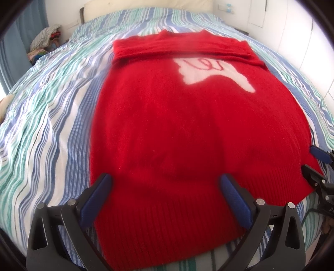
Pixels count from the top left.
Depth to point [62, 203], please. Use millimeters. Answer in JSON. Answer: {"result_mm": 75}
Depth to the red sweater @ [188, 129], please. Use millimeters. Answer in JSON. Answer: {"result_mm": 116}
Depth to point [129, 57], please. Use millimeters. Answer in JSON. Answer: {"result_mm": 203}
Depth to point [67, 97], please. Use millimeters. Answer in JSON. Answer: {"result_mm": 156}
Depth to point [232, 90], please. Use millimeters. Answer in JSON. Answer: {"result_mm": 146}
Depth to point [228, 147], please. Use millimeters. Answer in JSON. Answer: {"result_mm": 107}
